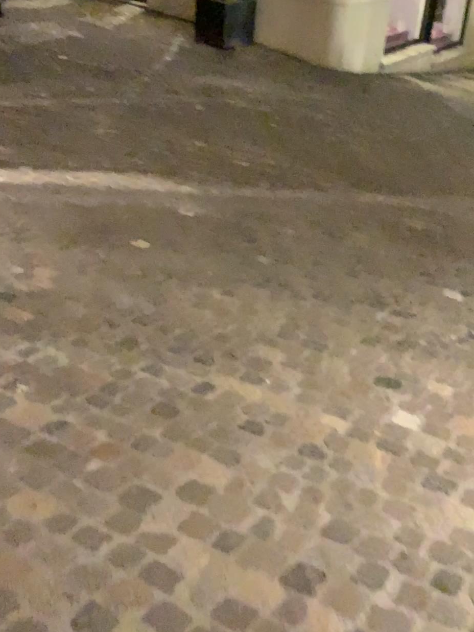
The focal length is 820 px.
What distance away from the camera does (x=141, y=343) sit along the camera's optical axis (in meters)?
2.97

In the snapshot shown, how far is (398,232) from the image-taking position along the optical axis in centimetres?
482

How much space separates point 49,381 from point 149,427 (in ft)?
1.32

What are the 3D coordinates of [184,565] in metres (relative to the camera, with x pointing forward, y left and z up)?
(1.91, 0.12, -0.58)

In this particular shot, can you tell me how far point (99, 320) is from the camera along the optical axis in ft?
10.2

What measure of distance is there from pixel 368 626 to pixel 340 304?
1971 millimetres

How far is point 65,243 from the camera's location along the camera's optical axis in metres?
3.84

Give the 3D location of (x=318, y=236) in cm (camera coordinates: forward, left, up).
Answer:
(451, -45, 44)

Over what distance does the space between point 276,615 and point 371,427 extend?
0.95 meters

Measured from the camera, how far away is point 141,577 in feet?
6.09

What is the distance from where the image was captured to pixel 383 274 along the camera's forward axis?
4.09 meters

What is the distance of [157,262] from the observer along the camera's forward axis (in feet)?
12.3

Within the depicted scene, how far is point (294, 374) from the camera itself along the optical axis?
9.57ft

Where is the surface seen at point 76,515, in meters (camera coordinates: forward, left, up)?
(2.03, 0.40, -0.50)

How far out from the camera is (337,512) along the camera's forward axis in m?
2.18

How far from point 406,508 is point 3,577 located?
107cm
